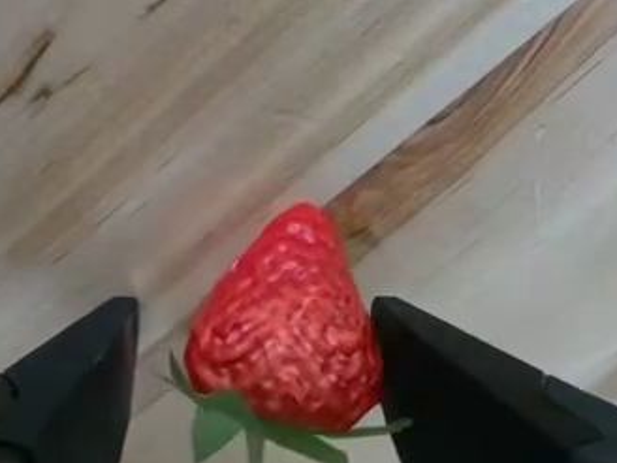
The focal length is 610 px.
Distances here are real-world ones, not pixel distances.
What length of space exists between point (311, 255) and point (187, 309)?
0.091 ft

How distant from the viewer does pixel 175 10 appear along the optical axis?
3.19 inches

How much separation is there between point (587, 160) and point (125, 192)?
0.087m

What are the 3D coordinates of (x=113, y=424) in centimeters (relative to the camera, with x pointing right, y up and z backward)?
(-2.8, -2.8, -8.6)

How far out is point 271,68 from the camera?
0.091 metres

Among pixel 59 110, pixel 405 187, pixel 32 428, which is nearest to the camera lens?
pixel 32 428

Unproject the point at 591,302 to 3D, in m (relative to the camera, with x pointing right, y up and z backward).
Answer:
(0.063, -0.016, -0.149)

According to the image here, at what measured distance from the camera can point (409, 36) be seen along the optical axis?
0.097 metres

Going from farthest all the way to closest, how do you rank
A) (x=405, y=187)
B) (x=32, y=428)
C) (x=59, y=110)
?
(x=405, y=187), (x=59, y=110), (x=32, y=428)

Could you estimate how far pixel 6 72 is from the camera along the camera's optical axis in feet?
0.251

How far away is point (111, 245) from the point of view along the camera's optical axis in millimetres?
96

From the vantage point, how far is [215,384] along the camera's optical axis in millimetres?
89

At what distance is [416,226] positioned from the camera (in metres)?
0.118

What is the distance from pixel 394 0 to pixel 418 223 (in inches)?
1.64

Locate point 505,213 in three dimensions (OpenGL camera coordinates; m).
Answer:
(0.037, 0.003, -0.124)

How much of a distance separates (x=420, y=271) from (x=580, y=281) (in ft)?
0.136

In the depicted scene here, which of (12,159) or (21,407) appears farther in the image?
(12,159)

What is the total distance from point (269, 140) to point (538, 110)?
1.94 inches

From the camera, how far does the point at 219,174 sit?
0.097 meters

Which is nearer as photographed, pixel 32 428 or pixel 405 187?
pixel 32 428

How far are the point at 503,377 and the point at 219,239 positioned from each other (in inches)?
1.89

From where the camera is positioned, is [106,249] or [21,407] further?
[106,249]

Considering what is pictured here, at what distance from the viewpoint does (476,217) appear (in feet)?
0.400
